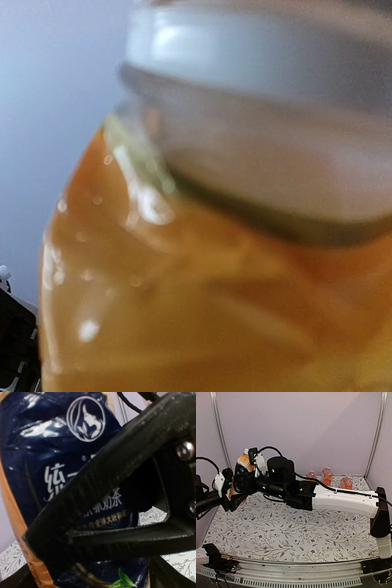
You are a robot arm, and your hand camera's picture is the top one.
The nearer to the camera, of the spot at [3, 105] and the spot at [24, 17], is the spot at [24, 17].
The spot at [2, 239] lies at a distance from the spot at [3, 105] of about 22.7 centimetres.
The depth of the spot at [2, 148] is 36.0 centimetres.
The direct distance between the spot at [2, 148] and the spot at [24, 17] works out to 20.6 centimetres.
